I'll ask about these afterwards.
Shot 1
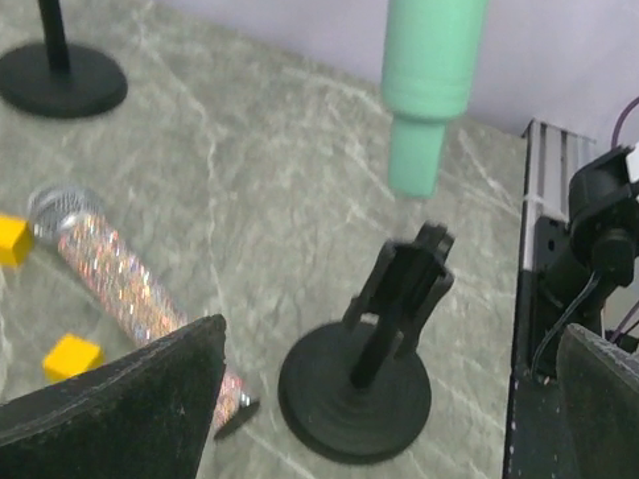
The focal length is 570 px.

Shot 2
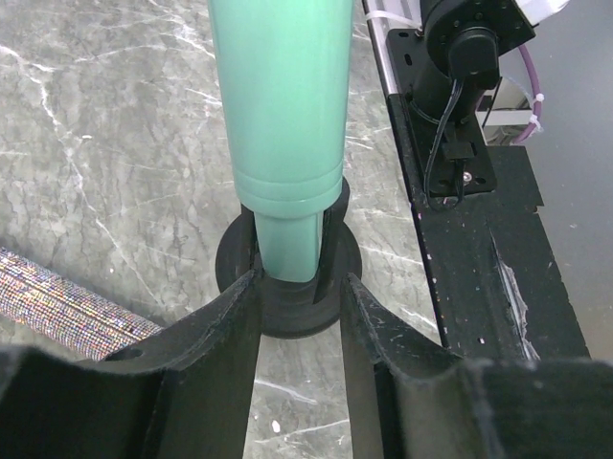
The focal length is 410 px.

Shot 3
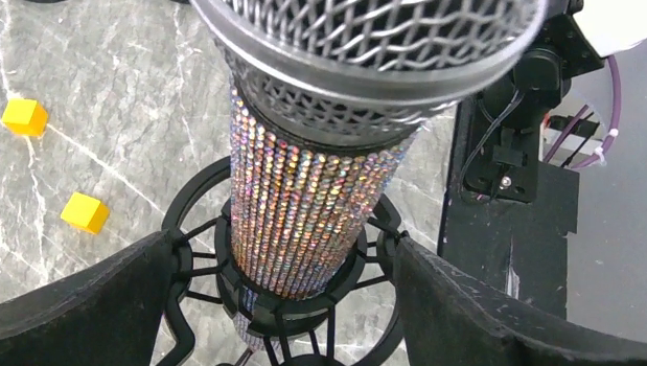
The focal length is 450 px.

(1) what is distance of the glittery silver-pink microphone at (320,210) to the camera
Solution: Estimated at 10.5 cm.
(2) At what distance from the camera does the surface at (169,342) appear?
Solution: Approximately 35.5 cm.
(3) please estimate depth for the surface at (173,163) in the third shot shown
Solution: Around 41.9 cm.
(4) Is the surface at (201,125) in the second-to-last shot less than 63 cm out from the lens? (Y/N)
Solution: Y
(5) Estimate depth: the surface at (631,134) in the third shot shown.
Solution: The surface at (631,134) in the third shot shown sits about 48.5 cm away.
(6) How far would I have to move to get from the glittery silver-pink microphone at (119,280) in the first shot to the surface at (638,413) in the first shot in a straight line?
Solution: They're about 37.7 cm apart.
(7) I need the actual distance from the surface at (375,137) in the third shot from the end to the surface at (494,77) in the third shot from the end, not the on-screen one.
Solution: Estimated: 19.6 cm.
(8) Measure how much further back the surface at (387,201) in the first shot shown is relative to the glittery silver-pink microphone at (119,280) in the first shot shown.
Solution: By about 16.1 cm.
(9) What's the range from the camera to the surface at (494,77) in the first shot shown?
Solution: 70.7 cm or so.
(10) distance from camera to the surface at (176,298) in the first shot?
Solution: That's 45.9 cm.
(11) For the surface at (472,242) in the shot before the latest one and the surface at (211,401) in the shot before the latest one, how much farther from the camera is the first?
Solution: 27.7 cm behind.
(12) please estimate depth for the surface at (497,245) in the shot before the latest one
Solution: 35.4 cm from the camera.
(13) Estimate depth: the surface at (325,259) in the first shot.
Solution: Somewhere near 51.1 cm.
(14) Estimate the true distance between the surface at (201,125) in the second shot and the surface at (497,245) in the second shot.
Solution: ~28.6 cm
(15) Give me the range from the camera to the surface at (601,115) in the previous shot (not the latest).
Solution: Its depth is about 42.6 cm.
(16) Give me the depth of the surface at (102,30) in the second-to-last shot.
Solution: About 41.9 cm.
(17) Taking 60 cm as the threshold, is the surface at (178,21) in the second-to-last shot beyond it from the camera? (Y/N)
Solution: N
